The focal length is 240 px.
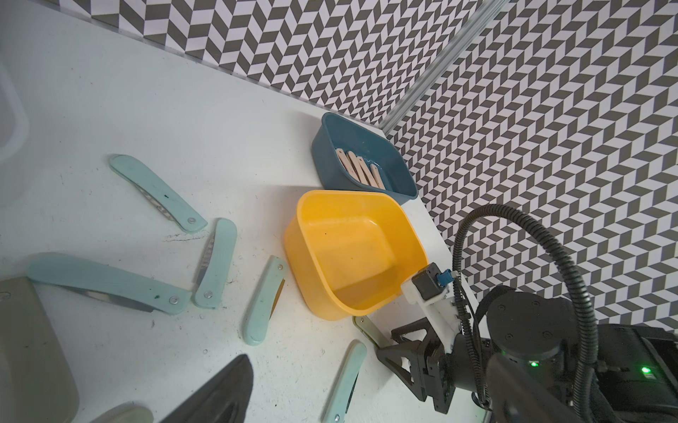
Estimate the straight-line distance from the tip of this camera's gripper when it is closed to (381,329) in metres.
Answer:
0.292

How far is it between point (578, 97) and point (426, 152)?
37.4 cm

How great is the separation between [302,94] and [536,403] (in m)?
0.635

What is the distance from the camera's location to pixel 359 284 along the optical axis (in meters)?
0.382

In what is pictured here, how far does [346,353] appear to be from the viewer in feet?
1.012

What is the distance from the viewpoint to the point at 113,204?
0.715ft

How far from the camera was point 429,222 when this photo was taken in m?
0.693

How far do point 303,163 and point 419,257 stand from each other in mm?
270

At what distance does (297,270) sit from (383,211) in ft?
0.739

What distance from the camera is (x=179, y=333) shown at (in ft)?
0.679

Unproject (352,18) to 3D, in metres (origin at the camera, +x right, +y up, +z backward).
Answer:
(-0.012, 0.398, -0.482)

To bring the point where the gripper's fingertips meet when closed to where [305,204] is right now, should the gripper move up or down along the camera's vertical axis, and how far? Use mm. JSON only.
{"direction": "up", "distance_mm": 79}

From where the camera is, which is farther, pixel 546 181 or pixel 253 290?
pixel 546 181

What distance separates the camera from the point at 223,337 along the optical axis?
227mm

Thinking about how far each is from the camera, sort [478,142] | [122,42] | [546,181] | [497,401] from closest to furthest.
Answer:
[497,401]
[122,42]
[546,181]
[478,142]

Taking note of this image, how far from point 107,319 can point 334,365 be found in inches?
8.52

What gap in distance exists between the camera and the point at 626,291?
546 millimetres

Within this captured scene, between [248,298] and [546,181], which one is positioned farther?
[546,181]

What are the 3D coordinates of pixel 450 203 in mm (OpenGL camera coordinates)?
(296, 71, -768)

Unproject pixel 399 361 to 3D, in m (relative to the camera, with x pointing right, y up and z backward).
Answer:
(0.054, -0.172, -0.323)

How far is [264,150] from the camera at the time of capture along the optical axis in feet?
1.258

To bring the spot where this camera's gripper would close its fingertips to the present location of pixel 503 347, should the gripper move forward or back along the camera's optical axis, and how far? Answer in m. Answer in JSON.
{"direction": "forward", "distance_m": 0.101}

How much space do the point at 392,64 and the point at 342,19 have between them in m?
0.208

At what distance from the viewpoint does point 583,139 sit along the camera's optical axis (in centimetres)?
55.4

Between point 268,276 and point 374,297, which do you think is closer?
point 268,276

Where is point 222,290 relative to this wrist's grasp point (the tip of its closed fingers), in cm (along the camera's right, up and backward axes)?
(-13.8, -1.1, -14.4)

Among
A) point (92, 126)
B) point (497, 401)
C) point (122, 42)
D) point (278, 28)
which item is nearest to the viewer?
point (497, 401)
